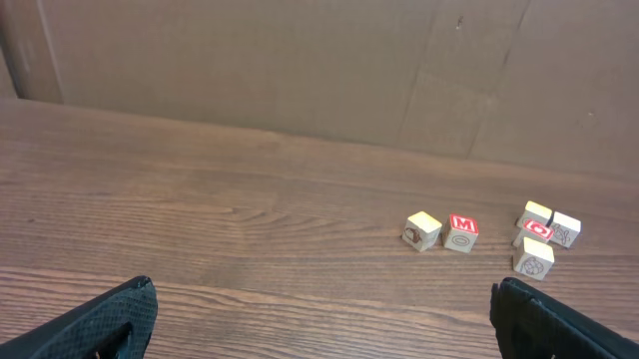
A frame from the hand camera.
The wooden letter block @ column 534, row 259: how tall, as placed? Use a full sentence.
The wooden letter block @ column 534, row 259 rises 31 mm from the table.
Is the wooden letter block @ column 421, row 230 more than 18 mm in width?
yes
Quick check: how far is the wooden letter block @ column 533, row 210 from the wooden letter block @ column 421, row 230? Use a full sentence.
The wooden letter block @ column 533, row 210 and the wooden letter block @ column 421, row 230 sit about 185 mm from each other.
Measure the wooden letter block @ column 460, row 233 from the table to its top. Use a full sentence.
In this pose, the height of the wooden letter block @ column 460, row 233 is 32 mm.
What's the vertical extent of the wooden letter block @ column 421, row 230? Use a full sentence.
The wooden letter block @ column 421, row 230 rises 31 mm from the table.
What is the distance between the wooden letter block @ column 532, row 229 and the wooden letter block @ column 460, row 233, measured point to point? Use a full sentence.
The wooden letter block @ column 532, row 229 and the wooden letter block @ column 460, row 233 sit about 97 mm from each other.
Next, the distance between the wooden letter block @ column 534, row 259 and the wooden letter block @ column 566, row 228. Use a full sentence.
distance from the wooden letter block @ column 534, row 259 to the wooden letter block @ column 566, row 228 is roughly 104 mm
